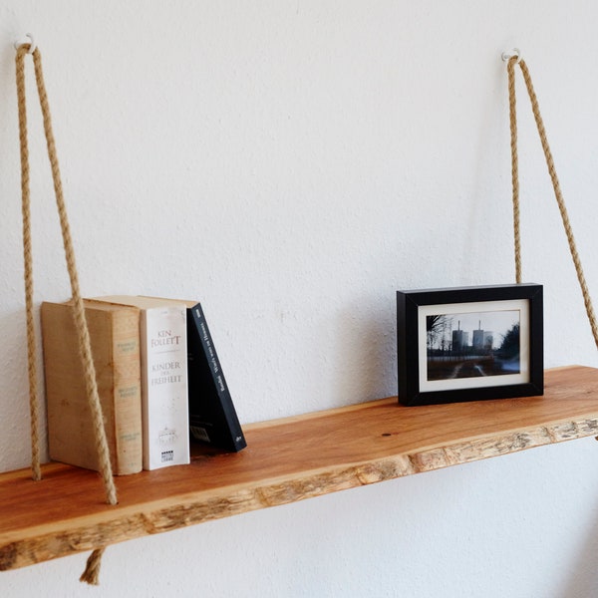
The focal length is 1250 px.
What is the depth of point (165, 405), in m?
1.57
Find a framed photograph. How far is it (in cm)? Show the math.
Position in the image: (469, 343)
Opposite edges: (398, 353), (542, 334)
Size in the image = sqrt((542 - 398)**2 + (353 - 334)**2) = 145 px
Actual size ~ 21.9 cm
Distance = focal length * actual size / size in the image = 1250 * 21.9 / 145 = 188.8 cm
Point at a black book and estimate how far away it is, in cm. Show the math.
Position in the image: (209, 389)
Opposite edges: (189, 307), (223, 448)
Size in the image = sqrt((223 - 189)**2 + (448 - 307)**2) = 145 px
Actual size ~ 18.8 cm
Distance = focal length * actual size / size in the image = 1250 * 18.8 / 145 = 162.1 cm
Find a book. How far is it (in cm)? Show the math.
Position in the image: (109, 382)
Opposite edges: (85, 300), (99, 467)
Size in the image = sqrt((99 - 85)**2 + (467 - 300)**2) = 168 px
Actual size ~ 20.8 cm
Distance = focal length * actual size / size in the image = 1250 * 20.8 / 168 = 154.8 cm
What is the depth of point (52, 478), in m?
1.56
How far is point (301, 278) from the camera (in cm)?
184.5
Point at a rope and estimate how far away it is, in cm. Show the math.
Position in the image: (76, 291)
Opposite edges: (24, 44), (96, 582)
Size in the image = sqrt((96 - 24)**2 + (582 - 44)**2) = 543 px
Actual size ~ 63.5 cm
Distance = focal length * actual size / size in the image = 1250 * 63.5 / 543 = 146.2 cm
